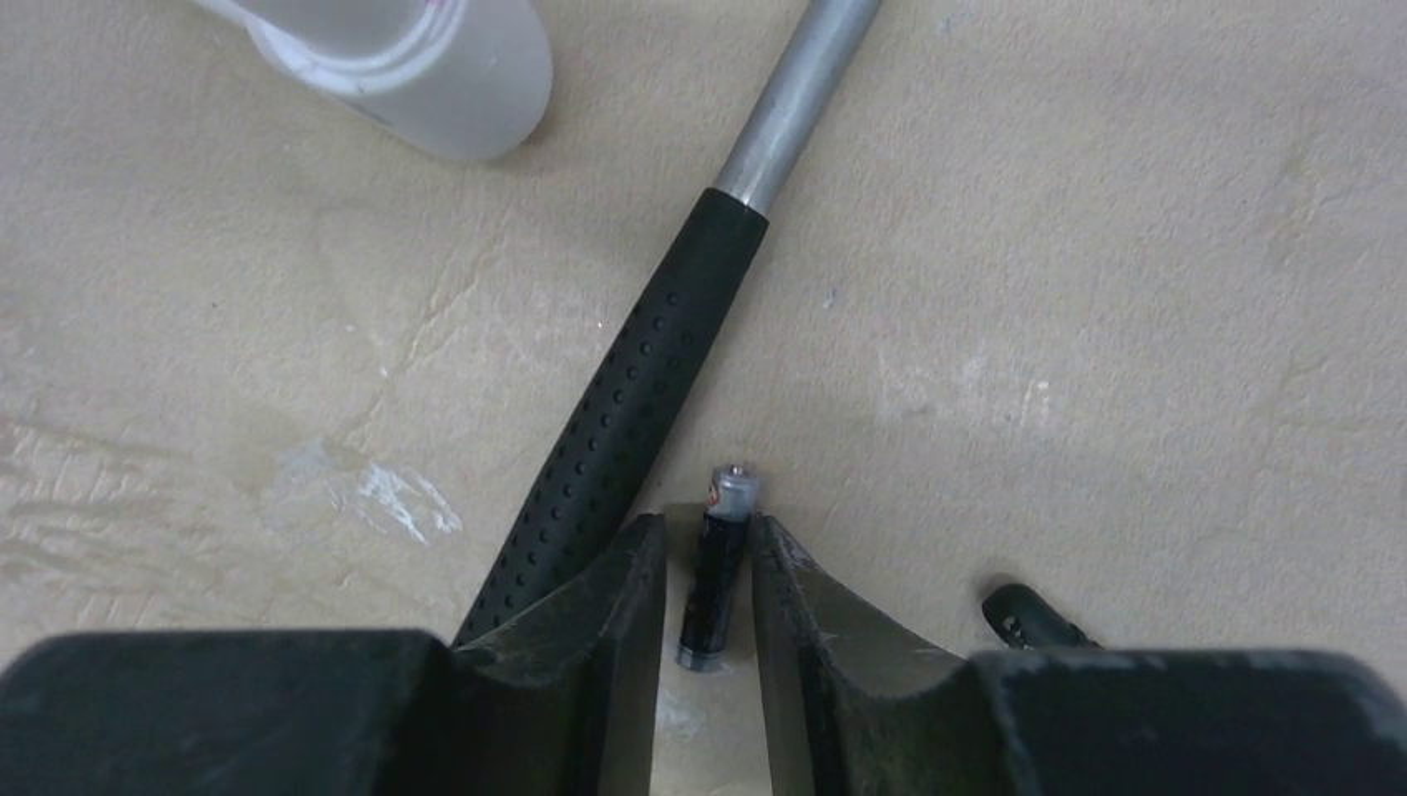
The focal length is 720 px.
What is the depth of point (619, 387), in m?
0.137
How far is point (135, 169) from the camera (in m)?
0.157
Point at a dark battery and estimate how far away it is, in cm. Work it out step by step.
Position in the image: (735, 488)
Opposite edges: (694, 671), (738, 467)
Apparent span = √((738 - 694)² + (671 - 467)²) = 209 px
True span ≈ 4.4 cm
Distance = focal length · true span / apparent span = 720 · 4.4 / 209 = 15.2 cm
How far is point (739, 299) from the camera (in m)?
0.148
